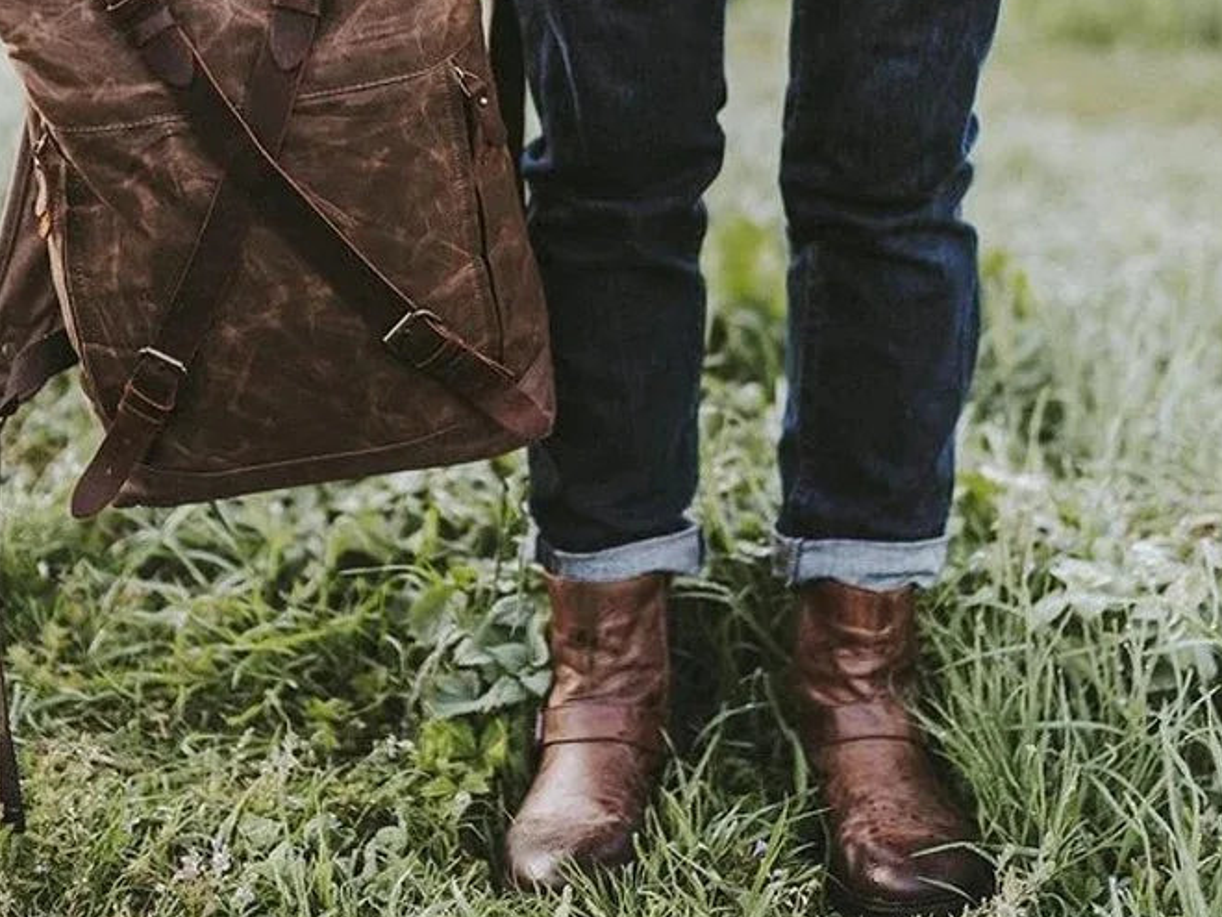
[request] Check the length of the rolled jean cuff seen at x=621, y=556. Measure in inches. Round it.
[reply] 6 inches
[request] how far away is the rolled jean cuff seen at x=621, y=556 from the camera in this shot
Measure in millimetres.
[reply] 2190 millimetres
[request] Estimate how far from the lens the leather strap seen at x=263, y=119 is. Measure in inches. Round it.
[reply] 75 inches
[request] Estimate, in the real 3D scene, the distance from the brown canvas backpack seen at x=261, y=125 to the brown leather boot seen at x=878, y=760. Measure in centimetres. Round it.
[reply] 72 centimetres
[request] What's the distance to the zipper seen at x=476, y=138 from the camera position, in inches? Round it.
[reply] 78 inches
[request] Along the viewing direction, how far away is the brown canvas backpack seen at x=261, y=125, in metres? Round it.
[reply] 1.90 metres
